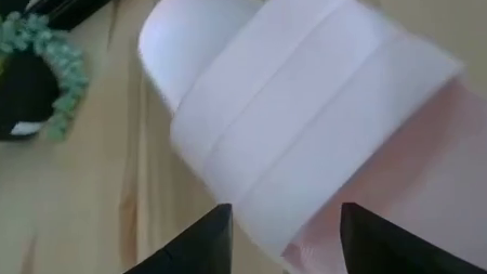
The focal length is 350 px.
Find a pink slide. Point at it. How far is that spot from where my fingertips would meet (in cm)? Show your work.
Where the fingertips would meet: pixel (292, 218), depth ≈ 10.9 cm
Pink slide: pixel (329, 114), depth ≈ 11.3 cm
Ahead = object depth - fingertip depth = 11.3 - 10.9 = 0.4 cm
Right of the fingertips ≈ 1.2 cm
Down from the fingertips ≈ -3.3 cm
Total distance = √(ahead² + right² + down²) = √(0.4² + 1.2² + (-3.3)²) = 3.5 cm
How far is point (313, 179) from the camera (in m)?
0.111
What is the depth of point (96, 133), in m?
0.279
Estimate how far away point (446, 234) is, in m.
0.114
